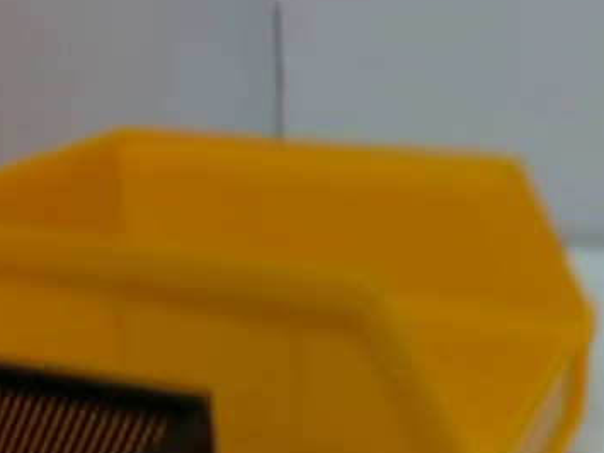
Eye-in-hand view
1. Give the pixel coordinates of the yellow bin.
[339, 392]
